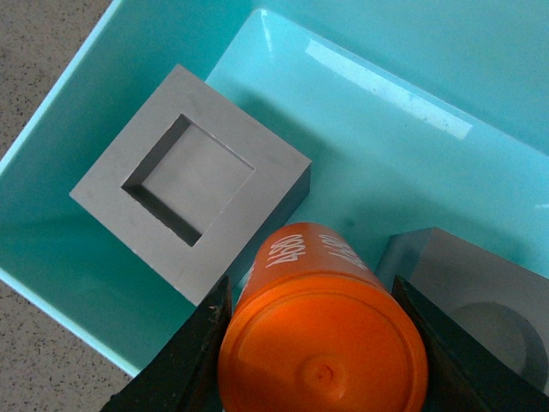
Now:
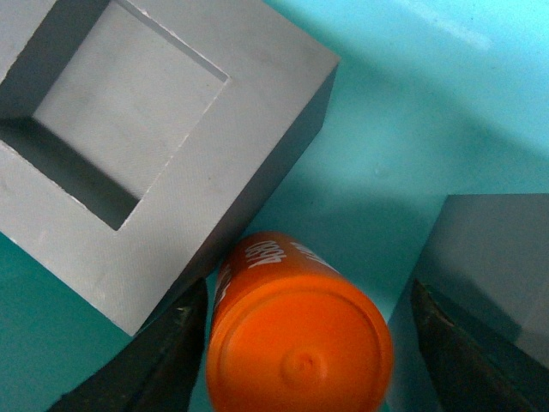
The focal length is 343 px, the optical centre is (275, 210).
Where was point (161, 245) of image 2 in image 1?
[215, 255]
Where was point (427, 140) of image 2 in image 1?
[382, 200]
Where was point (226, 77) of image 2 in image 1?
[254, 169]
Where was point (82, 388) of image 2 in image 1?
on the gripper
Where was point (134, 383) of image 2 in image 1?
on the gripper
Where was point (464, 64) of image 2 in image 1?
[404, 152]
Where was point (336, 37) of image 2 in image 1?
[321, 133]
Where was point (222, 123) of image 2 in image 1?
[250, 192]
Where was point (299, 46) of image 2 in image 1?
[291, 154]
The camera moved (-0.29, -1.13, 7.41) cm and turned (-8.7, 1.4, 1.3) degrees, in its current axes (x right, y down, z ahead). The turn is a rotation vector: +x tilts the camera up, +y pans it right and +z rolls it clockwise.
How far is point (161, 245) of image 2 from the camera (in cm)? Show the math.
Same point in image 1: (215, 255)
Lens distortion: small
With the camera's turn undone = (215, 255) rotated by (8.7, -1.4, -1.3) degrees = (207, 204)
Disparity in x = 207 - 161 = 46 px
Pixels from centre = 207 - 275 = -68 px
Depth = (focal length * move right - pixels from centre * move ahead) / disparity = (343 * (-0.29) - (-68) * 7.41) / 46 = (-99.47 - (-503.88)) / 46 = 404.41 / 46 = 8.8 cm
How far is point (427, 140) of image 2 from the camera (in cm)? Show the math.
Same point in image 1: (382, 200)
Lens distortion: small
With the camera's turn undone = (382, 200) rotated by (8.7, -1.4, -1.3) degrees = (374, 145)
Disparity in x = 374 - 427 = -53 px
Pixels from centre = 374 - 275 = 99 px
Depth = (focal length * move right - pixels from centre * move ahead) / disparity = (343 * (-0.29) - 99 * 7.41) / (-53) = (-99.47 - 733.59) / (-53) = -833.06 / (-53) = 15.7 cm
